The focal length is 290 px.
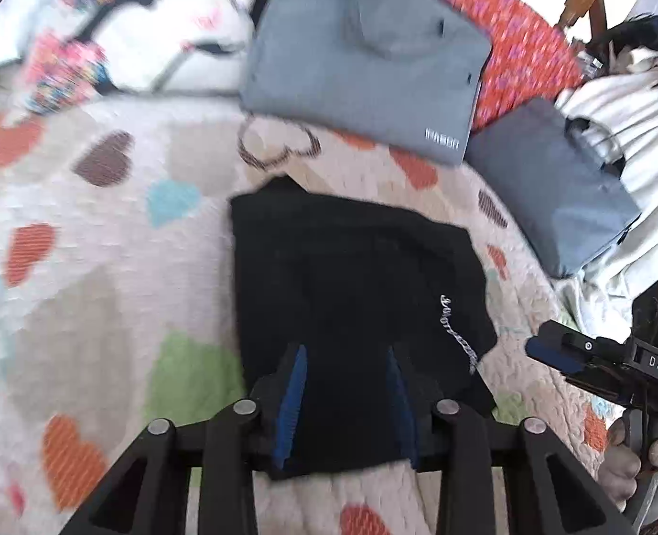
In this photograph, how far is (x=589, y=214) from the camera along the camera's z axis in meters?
0.378

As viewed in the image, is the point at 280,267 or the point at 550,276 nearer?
the point at 280,267

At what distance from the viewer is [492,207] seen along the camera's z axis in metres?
0.459

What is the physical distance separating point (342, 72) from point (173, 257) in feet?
1.053

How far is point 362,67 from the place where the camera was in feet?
1.121

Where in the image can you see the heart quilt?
(85, 248)

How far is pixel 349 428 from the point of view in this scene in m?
0.150

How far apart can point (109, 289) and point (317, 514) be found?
0.672 feet

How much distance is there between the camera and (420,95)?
1.275 feet

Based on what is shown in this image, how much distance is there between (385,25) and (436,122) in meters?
0.182

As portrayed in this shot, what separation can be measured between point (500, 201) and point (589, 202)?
0.191m

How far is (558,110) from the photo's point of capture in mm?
436

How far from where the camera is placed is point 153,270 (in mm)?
192

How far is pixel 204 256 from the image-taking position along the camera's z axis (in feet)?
0.706

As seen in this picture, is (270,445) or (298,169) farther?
(298,169)

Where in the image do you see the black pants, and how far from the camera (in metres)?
[348, 296], 0.181 metres

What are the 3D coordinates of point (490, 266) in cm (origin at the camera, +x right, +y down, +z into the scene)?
(21.9, -0.2, 35.6)

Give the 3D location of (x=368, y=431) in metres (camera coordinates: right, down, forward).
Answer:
(0.022, 0.096, 0.152)

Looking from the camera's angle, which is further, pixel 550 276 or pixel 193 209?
pixel 550 276
